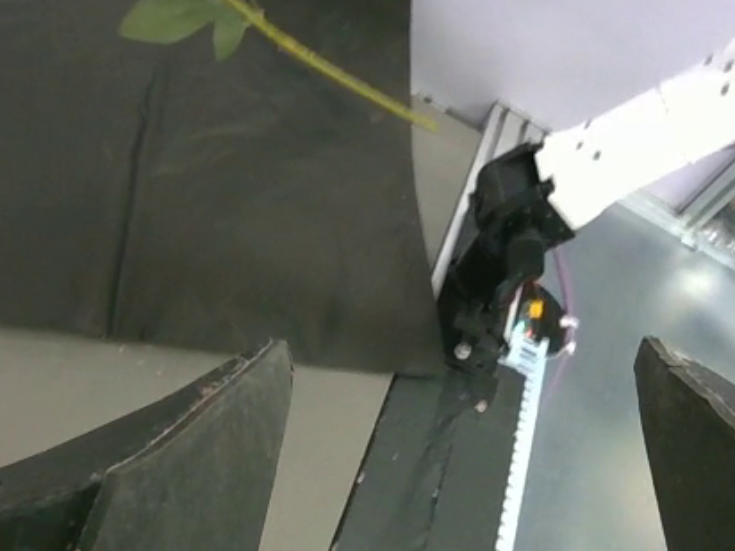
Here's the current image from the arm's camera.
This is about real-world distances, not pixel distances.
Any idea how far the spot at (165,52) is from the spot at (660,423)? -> approx. 66.5 centimetres
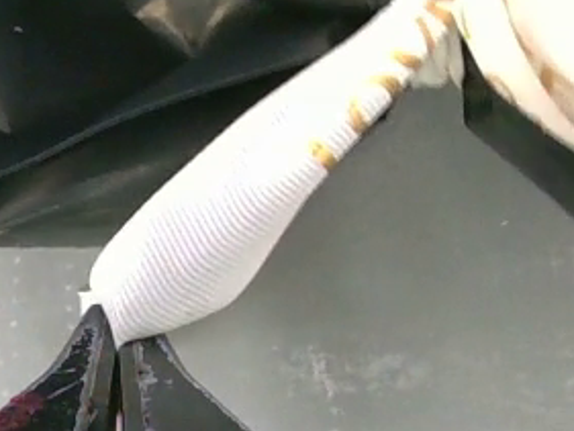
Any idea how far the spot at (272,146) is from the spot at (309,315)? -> approx. 11.5 centimetres
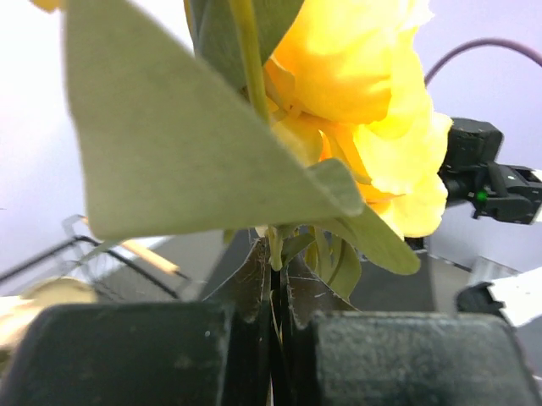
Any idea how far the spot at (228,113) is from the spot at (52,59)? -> approx. 69.9 centimetres
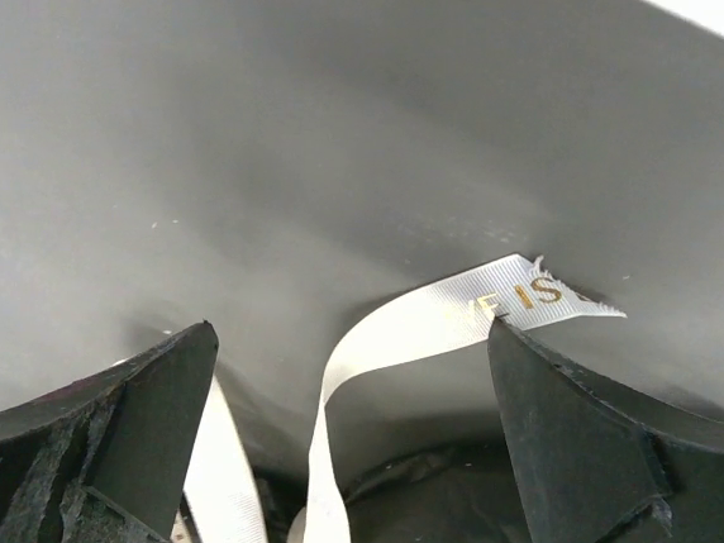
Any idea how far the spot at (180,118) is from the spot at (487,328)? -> approx. 10.7 centimetres
